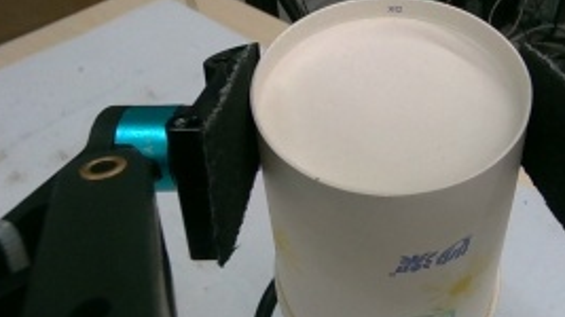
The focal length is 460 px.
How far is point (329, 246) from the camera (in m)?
0.090
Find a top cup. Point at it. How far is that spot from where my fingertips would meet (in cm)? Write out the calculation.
Where the fingertips would meet: pixel (387, 129), depth ≈ 11.2 cm
Top cup: pixel (394, 199), depth ≈ 7.8 cm
Ahead = object depth - fingertip depth = 7.8 - 11.2 = -3.4 cm
Right of the fingertips ≈ -0.1 cm
Down from the fingertips ≈ 1.0 cm
Total distance = √(ahead² + right² + down²) = √((-3.4)² + (-0.1)² + 1.0²) = 3.5 cm
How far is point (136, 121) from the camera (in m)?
0.084
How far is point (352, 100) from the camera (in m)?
0.095
